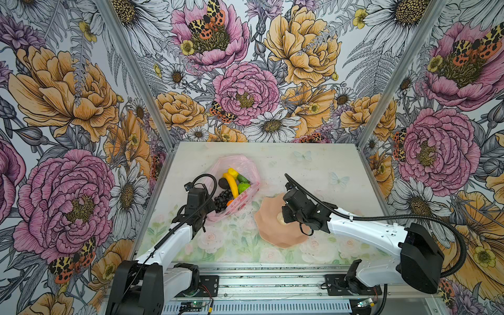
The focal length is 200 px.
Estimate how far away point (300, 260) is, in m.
0.82
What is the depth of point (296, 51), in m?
0.87
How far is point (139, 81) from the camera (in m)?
0.93
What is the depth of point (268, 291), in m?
0.75
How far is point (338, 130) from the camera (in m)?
1.21
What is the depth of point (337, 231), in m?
0.56
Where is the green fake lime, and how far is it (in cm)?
(242, 187), 96.1 cm
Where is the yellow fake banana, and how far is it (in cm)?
(232, 182), 98.7 cm
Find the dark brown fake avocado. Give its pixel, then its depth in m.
(222, 182), 0.995 m
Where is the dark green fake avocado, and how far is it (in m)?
(241, 179), 1.009 m
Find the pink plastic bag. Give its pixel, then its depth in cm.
(237, 178), 103.3 cm
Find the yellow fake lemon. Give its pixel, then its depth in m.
(231, 171), 1.036 m
